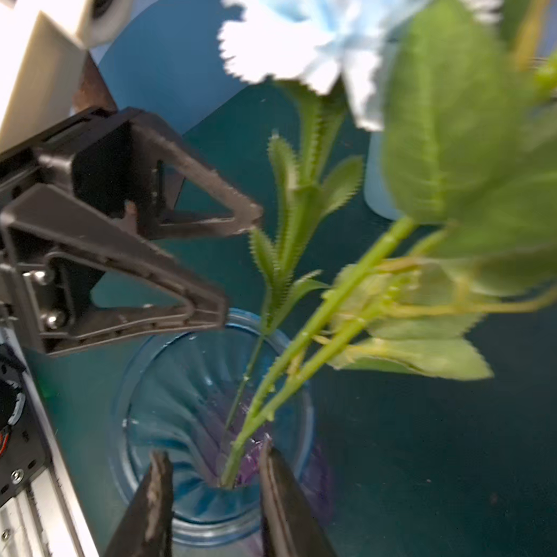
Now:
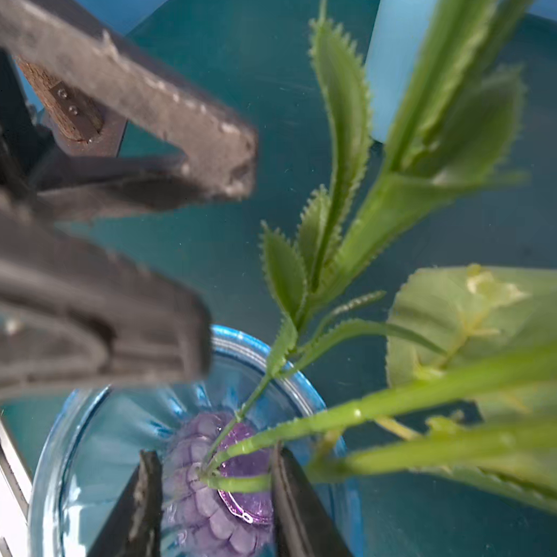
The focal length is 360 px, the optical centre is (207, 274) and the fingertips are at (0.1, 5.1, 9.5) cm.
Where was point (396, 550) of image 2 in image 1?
out of view
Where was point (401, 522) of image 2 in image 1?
[407, 549]
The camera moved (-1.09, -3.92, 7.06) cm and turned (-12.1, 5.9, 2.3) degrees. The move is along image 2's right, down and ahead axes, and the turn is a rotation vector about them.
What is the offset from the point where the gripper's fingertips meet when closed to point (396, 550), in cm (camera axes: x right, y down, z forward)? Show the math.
Match in image 1: out of view, so can't triangulate
Depth by eye ≈ 26.3 cm
Right of the camera ≈ 13.8 cm
Down from the camera ≈ 18.9 cm
Offset = (right, down, depth) − fingertips = (13.8, 18.9, 26.3) − (0.1, 5.1, 9.5) = (13.7, 13.8, 16.8) cm
Between the fingers? no
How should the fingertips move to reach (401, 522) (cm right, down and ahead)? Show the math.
Match in image 1: (407, 549)
Lens distortion: small
Without the rotation = (407, 549) rotated by (12.1, -5.9, -2.3) degrees = (349, 429)
Disparity in y = 429 − 522 = -93 px
Pixels from centre = 429 − 274 = 155 px
Depth = (focal length × move down − pixels from centre × move ahead) ÷ disparity = (360 × (-3.92) − 155 × 7.06) ÷ (-93) = (-1411.2 − 1094.3) ÷ (-93) = -2505.5 ÷ (-93) = 26.9 cm
Right of the camera ≈ 14.5 cm
Down from the camera ≈ 17.4 cm
Offset = (right, down, depth) − fingertips = (14.5, 17.4, 26.9) − (0.1, 5.1, 9.5) = (14.4, 12.3, 17.4) cm
Between the fingers? no
